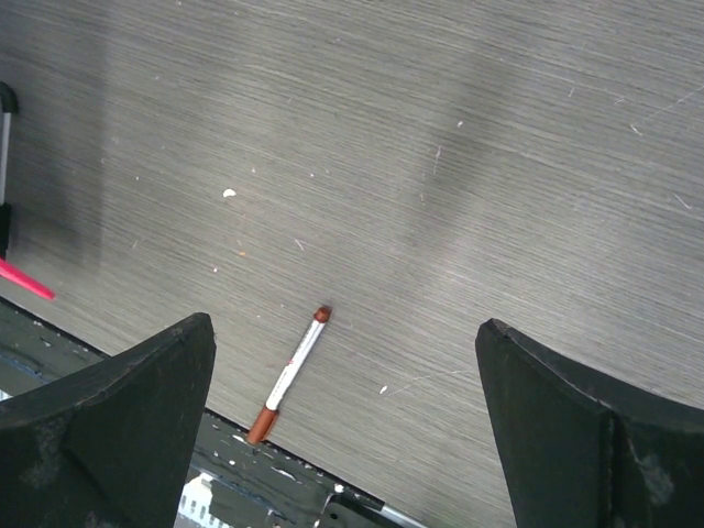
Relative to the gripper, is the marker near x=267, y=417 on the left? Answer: yes
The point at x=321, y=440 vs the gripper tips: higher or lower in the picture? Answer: lower
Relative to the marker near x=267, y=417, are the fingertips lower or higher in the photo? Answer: higher
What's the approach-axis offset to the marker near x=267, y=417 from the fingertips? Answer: 75 millimeters
